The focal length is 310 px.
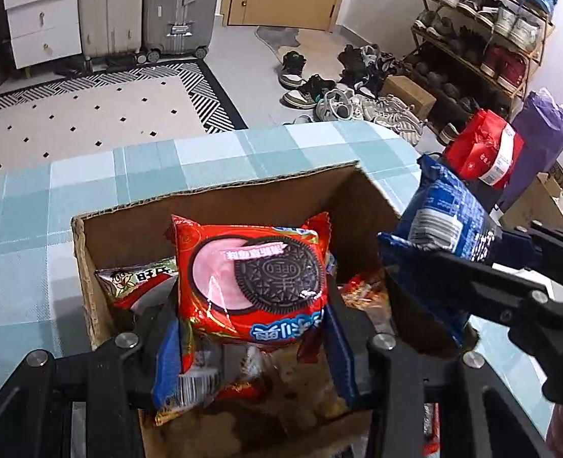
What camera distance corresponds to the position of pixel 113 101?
124.1cm

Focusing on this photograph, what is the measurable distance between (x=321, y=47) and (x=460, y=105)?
1.109 m

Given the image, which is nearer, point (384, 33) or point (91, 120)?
point (91, 120)

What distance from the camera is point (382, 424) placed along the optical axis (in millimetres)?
53

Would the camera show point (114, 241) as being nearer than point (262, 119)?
Yes

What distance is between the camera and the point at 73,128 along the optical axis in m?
1.089

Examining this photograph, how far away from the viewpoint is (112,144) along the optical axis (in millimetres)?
1099

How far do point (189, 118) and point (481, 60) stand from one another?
174.0 centimetres

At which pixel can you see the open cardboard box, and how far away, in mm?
[213,207], 221 mm

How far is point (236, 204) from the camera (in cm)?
23.0

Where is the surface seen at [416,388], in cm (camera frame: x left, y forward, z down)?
(-3.2, 6.2, 3.8)

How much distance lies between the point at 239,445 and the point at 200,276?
0.621 feet

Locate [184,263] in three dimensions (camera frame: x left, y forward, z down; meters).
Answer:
(0.032, 0.101, 0.012)

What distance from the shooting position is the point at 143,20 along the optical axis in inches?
49.52

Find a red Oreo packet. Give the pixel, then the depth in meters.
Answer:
(254, 282), 0.101 meters

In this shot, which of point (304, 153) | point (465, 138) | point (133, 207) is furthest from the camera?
point (465, 138)

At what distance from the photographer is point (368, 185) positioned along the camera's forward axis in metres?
0.274

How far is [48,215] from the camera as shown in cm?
29.3

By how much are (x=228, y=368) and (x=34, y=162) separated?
126.7cm
